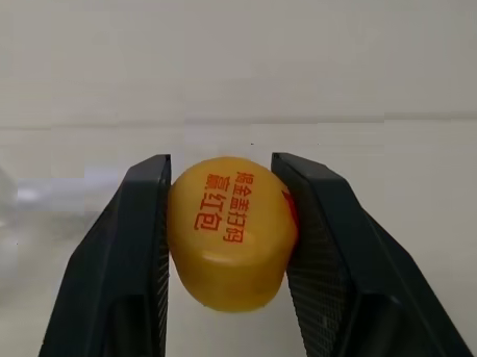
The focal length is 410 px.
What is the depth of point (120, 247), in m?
0.06
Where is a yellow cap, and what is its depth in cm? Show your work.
Pixel: (231, 210)
Opposite edges: (232, 157), (232, 311)
Apparent span = 311 - 157 = 154 px
Real span ~ 3.1 cm
Depth = focal length * real span / apparent span = 410 * 3.1 / 154 = 8.3 cm
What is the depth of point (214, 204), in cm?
7.9
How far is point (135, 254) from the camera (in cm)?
6.3
